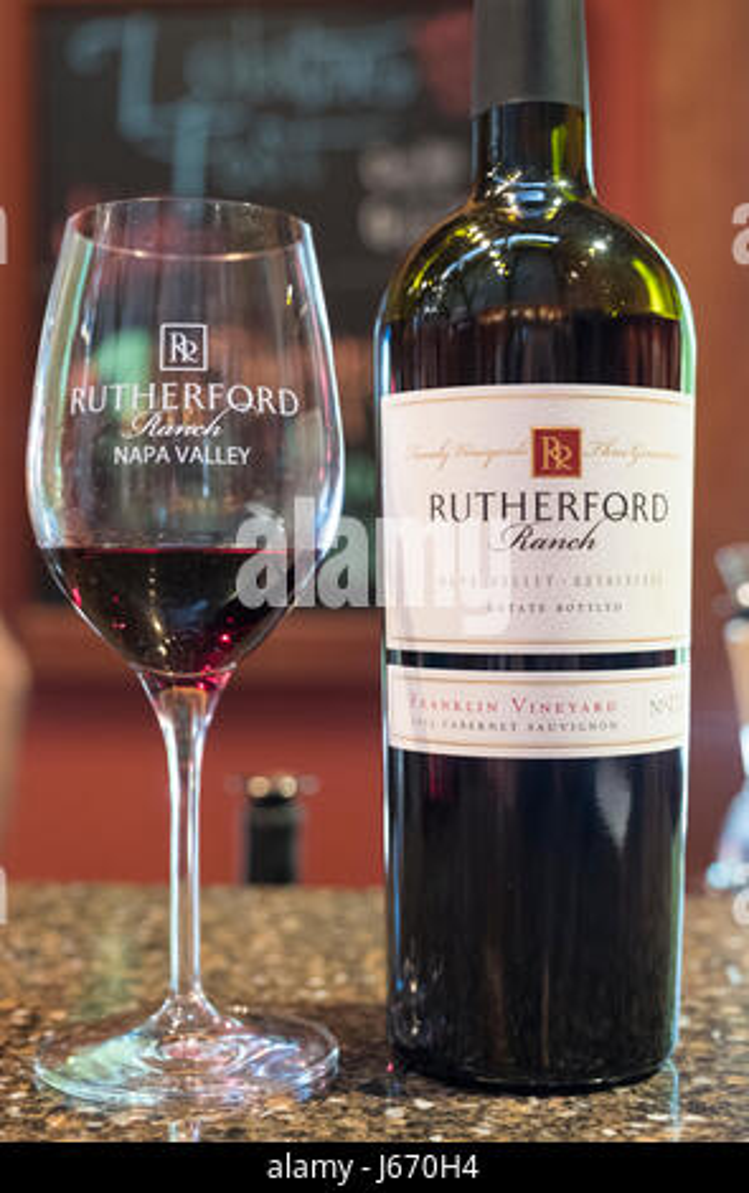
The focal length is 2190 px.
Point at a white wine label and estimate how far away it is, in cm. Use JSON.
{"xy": [536, 519], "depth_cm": 50.9}
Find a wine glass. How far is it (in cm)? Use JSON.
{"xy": [189, 549], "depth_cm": 52.5}
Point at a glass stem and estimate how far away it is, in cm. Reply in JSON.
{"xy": [184, 821], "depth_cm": 54.6}
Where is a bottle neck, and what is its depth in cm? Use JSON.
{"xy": [531, 148], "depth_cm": 54.6}
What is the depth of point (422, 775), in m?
0.534
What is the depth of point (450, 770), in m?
0.525
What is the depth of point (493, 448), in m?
0.512
